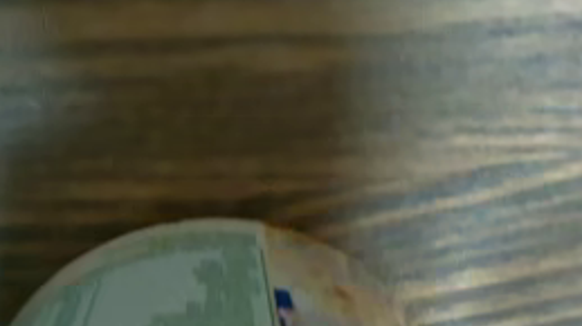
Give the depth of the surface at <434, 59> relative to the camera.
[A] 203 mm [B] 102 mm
B
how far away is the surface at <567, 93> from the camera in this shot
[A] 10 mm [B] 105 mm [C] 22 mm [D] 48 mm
B
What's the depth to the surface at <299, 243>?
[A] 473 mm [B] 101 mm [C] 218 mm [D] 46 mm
B
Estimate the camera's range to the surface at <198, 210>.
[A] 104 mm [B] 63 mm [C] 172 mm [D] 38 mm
A
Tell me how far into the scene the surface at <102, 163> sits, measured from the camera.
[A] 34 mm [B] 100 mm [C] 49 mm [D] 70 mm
B
